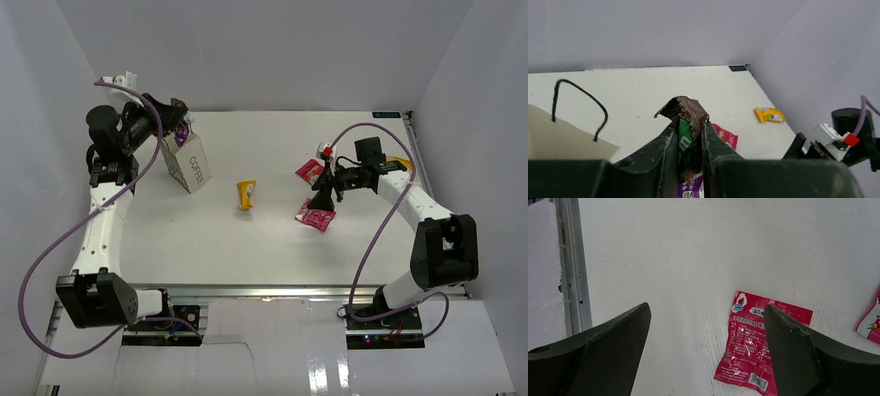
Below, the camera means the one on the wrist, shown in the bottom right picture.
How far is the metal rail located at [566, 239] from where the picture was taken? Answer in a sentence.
The distance between the camera and the metal rail located at [566, 239] comes out to 38.2 cm.
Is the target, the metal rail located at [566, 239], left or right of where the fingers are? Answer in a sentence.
Compared with the jaws, the metal rail located at [566, 239] is off to the left.
